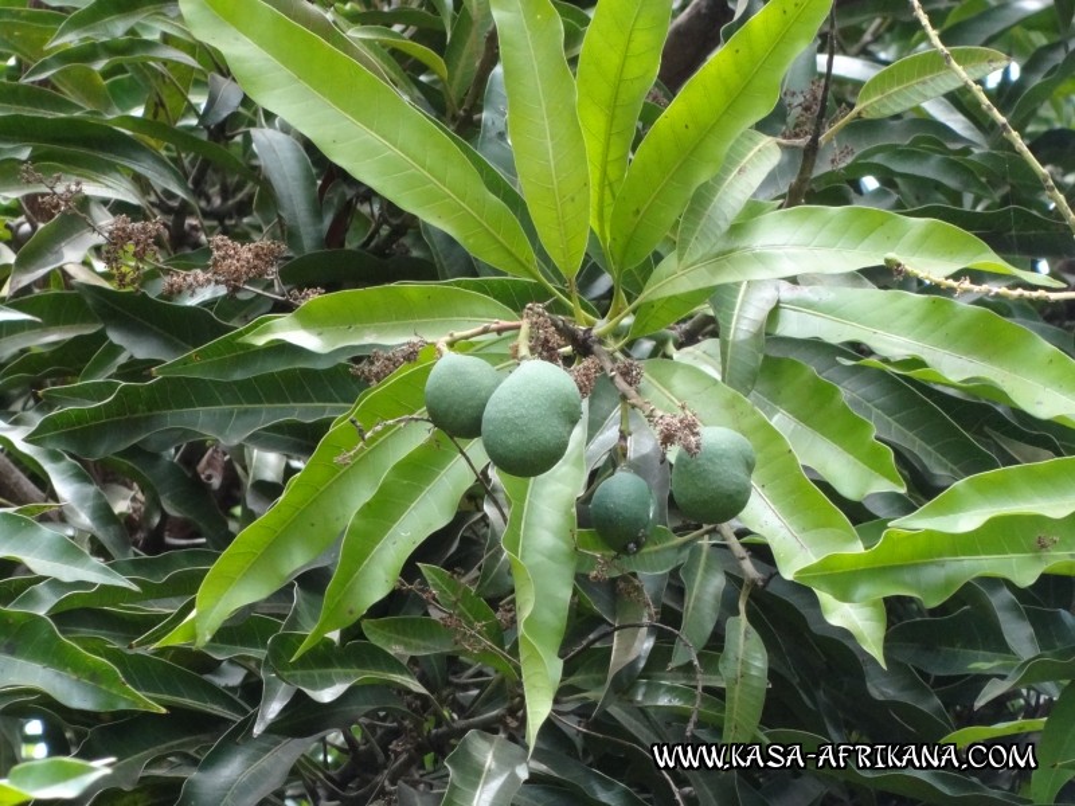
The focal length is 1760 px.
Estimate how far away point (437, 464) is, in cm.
117.4
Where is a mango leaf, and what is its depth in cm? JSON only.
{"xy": [829, 250], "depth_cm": 116.5}
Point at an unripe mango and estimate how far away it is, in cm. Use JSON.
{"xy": [531, 419], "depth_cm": 97.2}
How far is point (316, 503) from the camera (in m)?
1.156
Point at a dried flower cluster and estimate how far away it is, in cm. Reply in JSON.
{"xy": [230, 266], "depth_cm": 123.4}
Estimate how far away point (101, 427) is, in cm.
132.9
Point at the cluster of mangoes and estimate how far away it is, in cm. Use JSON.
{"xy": [546, 430], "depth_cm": 97.4}
